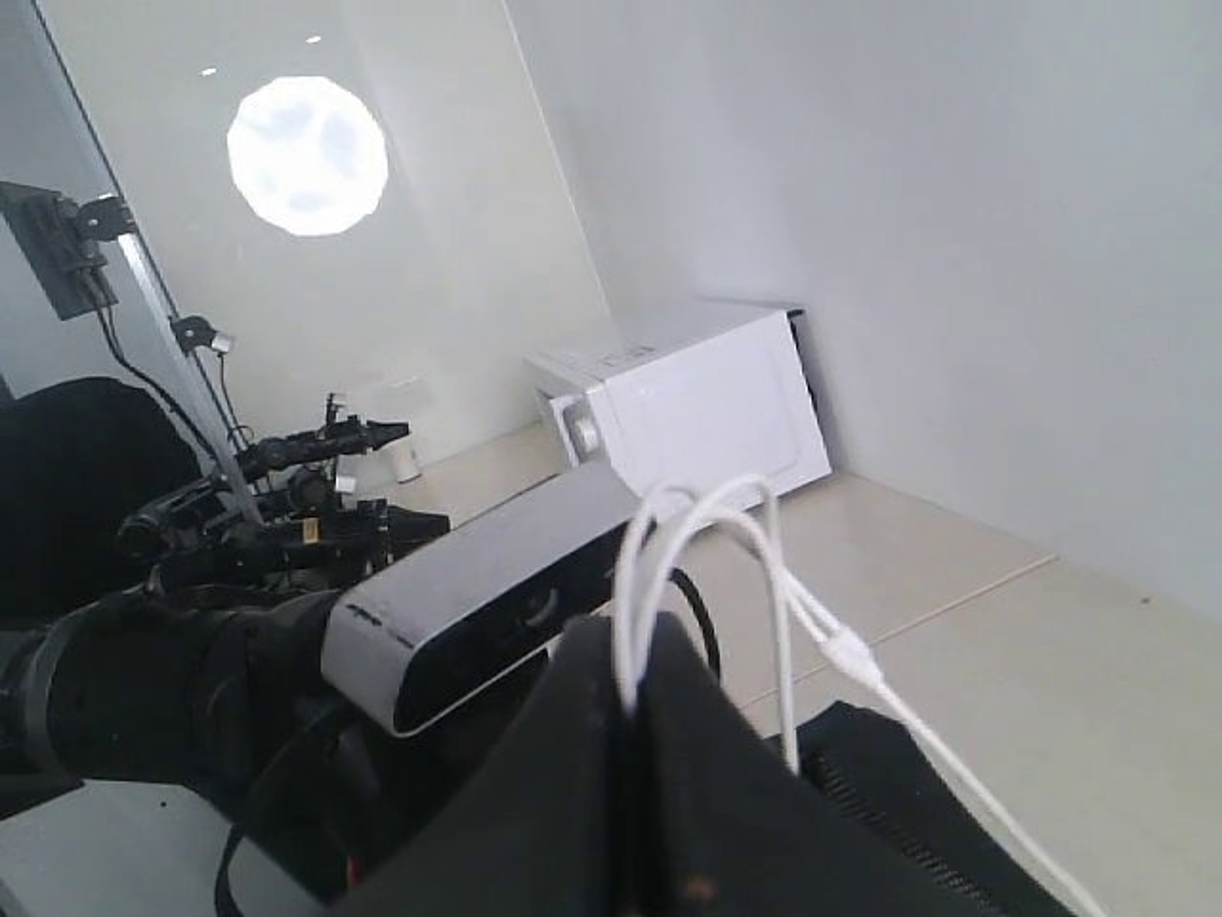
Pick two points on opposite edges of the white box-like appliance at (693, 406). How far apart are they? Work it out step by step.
Actual size: about 35.0 cm
Edges: (562, 441), (804, 377)
Size in the image = sqrt((804 - 562)^2 + (441 - 377)^2) = 250 px
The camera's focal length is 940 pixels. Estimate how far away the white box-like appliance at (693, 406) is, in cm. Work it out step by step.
Distance = focal length * actual size / size in the image = 940 * 35.0 / 250 = 131.6 cm
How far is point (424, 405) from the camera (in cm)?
218.0
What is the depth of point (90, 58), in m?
1.923
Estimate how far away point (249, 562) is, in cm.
109.4
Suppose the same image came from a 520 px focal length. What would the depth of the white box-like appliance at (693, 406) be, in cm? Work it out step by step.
Distance = focal length * actual size / size in the image = 520 * 35.0 / 250 = 72.8 cm
